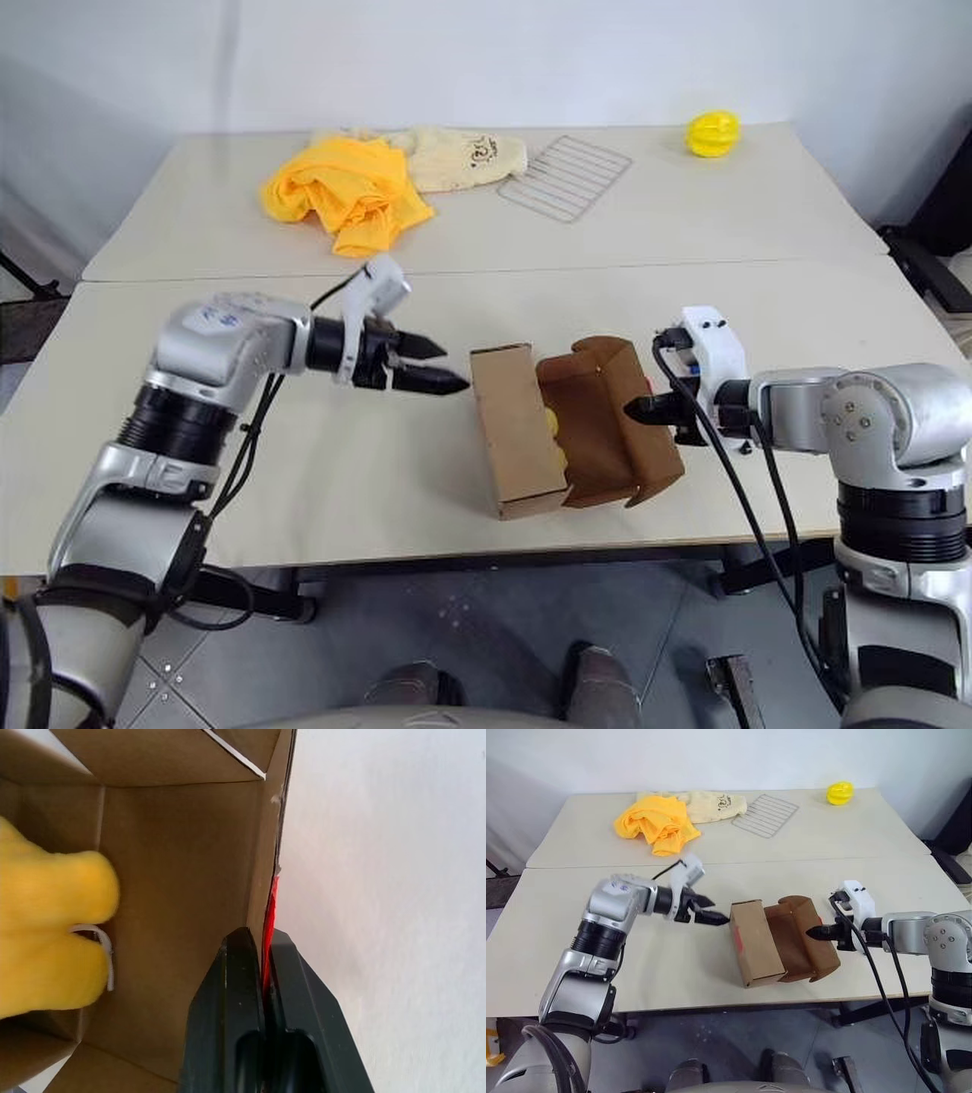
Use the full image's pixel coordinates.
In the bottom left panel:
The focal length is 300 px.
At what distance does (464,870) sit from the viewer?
0.125 m

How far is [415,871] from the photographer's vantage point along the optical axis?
0.428 ft

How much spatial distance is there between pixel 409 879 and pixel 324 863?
37mm

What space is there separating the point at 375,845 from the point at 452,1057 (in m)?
0.092

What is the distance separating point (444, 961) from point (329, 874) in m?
0.060

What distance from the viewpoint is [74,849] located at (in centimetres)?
16.0

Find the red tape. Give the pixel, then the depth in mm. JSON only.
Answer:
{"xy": [267, 935], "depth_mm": 72}

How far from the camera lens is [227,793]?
13.5 cm

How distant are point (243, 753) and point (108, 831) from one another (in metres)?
0.085

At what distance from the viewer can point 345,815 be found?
142 mm

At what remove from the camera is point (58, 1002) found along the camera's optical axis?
0.424 ft

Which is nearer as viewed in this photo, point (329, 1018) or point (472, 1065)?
point (329, 1018)

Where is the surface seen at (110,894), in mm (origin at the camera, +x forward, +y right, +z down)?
(138, -59, -8)

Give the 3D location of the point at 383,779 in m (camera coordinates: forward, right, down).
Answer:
(0.139, 0.067, -0.061)

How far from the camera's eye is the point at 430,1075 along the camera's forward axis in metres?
0.118

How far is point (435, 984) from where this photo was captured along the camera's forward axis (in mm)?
122
